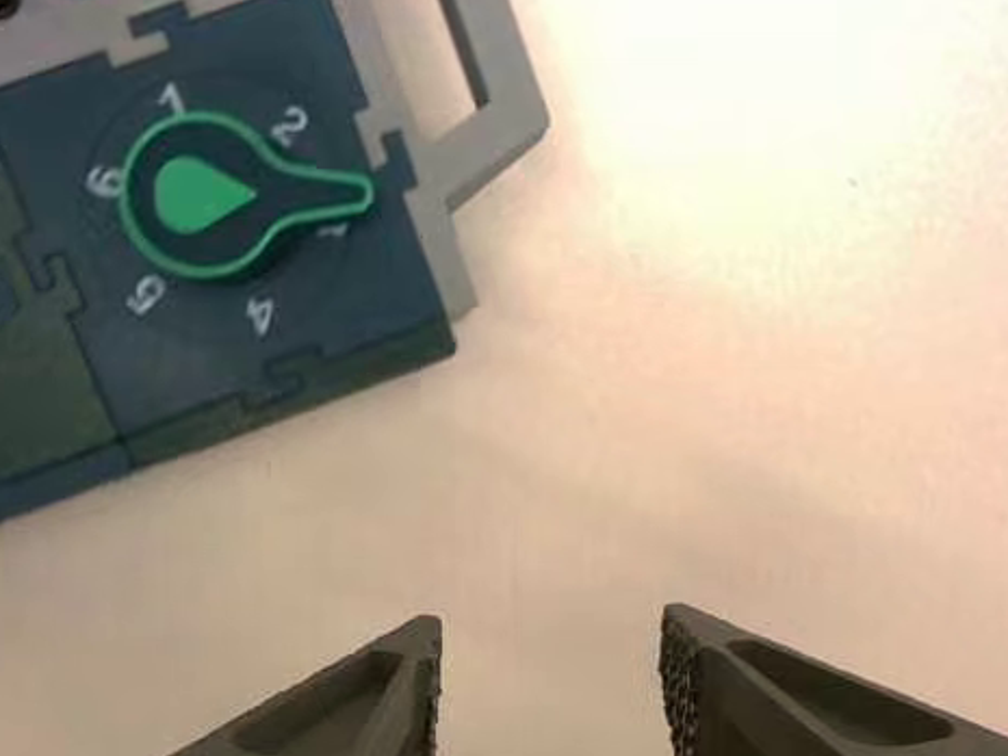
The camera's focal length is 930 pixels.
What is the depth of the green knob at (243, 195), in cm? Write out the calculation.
True size ≈ 3.9 cm
Edges: (206, 280), (268, 141)
Size in the image = sqrt((268 - 206)^2 + (280 - 141)^2) = 152 px
Depth = focal length * true size / size in the image = 930 * 3.9 / 152 = 23.9 cm
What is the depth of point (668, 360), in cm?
35.7
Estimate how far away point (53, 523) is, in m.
0.344
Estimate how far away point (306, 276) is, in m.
0.258
